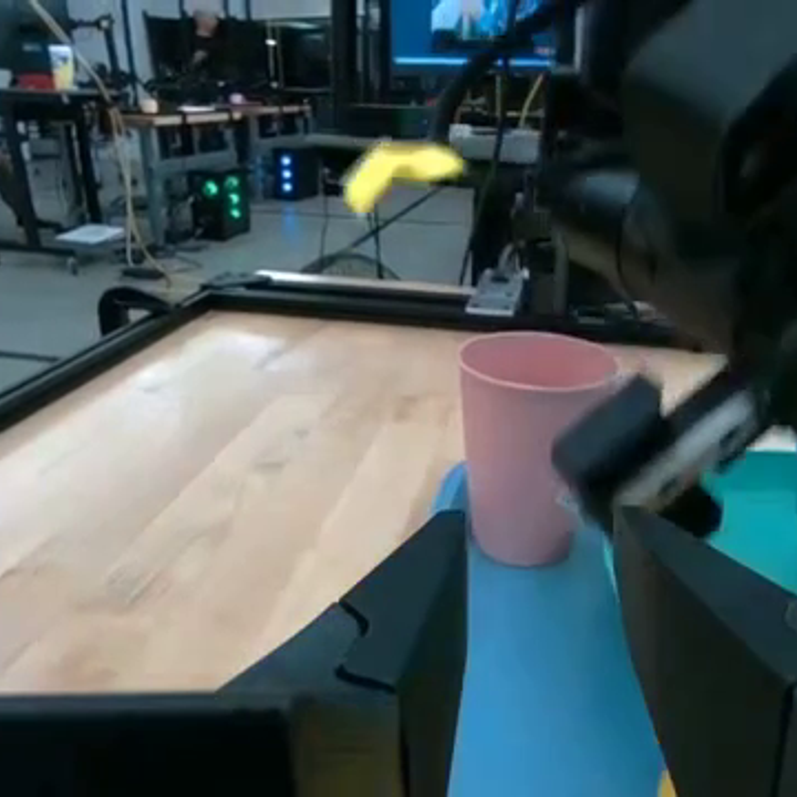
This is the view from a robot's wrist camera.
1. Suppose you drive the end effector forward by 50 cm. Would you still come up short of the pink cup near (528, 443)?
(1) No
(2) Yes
1
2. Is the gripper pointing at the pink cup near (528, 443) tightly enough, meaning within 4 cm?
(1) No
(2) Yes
1
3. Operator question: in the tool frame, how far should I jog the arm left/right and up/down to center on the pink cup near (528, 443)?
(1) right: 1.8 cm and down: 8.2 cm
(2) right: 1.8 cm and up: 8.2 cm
1
